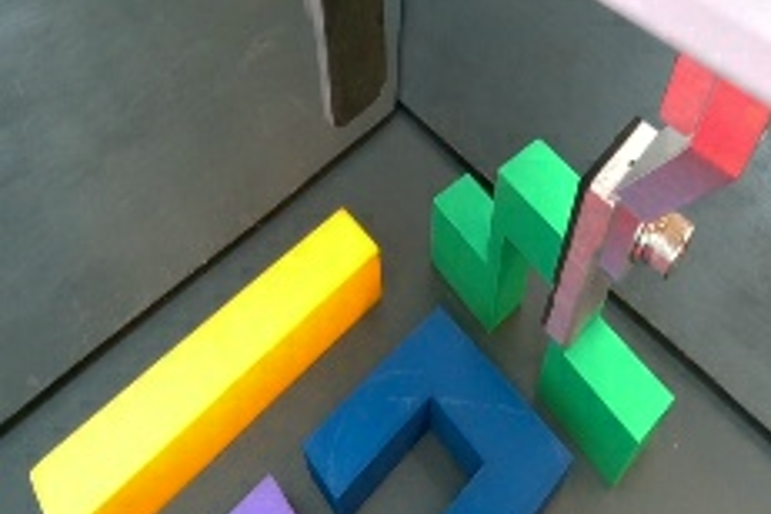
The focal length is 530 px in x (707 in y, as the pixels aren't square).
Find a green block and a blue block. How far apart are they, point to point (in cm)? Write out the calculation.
Green block: at (602, 392), depth ≈ 26.8 cm
Blue block: at (438, 382), depth ≈ 28.7 cm
Gap in the image plane ≈ 8.3 cm
Depth gap = 28.7 - 26.8 = 1.9 cm
Distance = √(gap in the image plane² + depth gap²) = √(8.3² + 1.9²) = 8.5 cm
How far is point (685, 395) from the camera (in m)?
0.318
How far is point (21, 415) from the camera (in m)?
0.310
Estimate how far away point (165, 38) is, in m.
0.333
